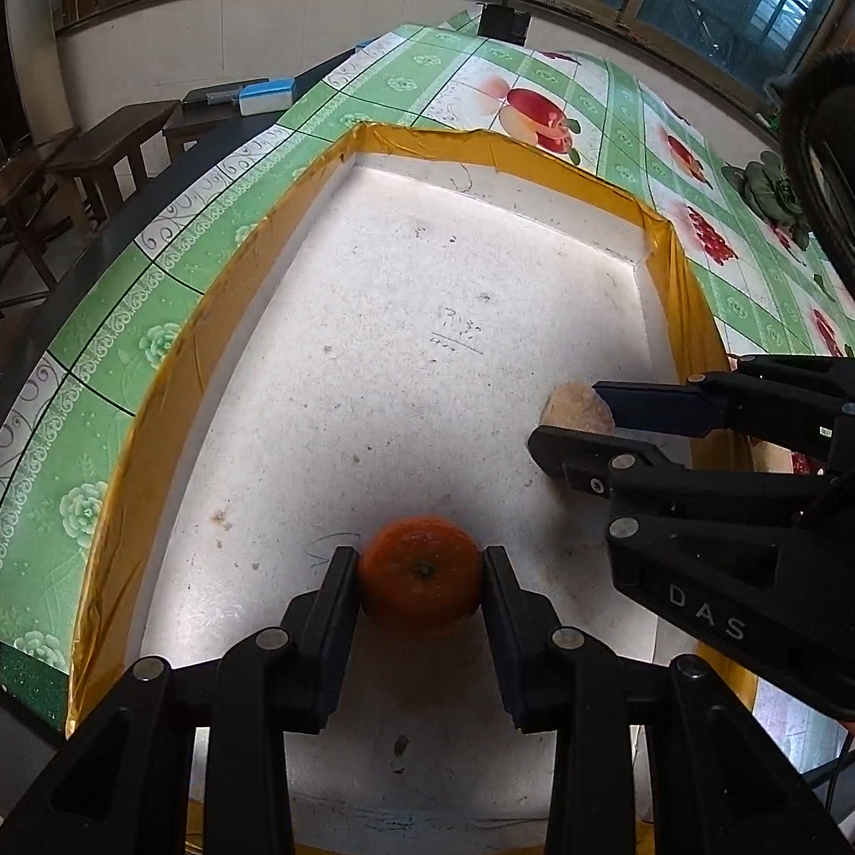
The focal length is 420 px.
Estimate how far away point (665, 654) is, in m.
0.126
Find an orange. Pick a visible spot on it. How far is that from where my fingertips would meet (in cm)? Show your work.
Where the fingertips would meet: at (417, 559), depth: about 13.1 cm
Orange: at (418, 568), depth: about 10.2 cm
Ahead = object depth - fingertip depth = 10.2 - 13.1 = -2.9 cm
Right of the fingertips: about 0.0 cm
Down from the fingertips: about -0.5 cm
Total distance = sqrt(ahead^2 + right^2 + down^2) = sqrt((-2.9)^2 + 0.0^2 + (-0.5)^2) = 2.9 cm
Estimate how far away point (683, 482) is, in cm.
8.8
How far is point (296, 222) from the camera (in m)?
0.154
